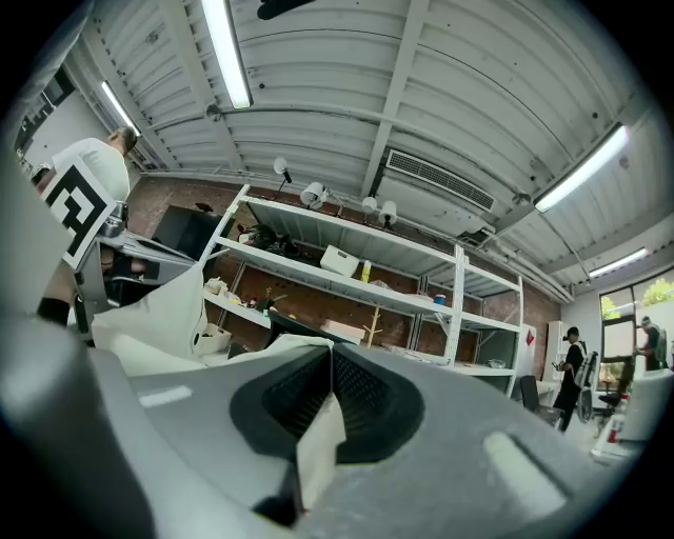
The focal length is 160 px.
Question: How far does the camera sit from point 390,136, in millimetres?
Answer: 1260 mm

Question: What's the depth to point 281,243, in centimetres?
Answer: 111.7 cm

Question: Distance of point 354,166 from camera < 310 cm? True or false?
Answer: true

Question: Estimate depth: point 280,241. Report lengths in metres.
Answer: 1.149 m

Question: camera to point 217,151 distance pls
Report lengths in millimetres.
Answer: 1850 mm

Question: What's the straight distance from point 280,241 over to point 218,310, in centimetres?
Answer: 111.0 cm

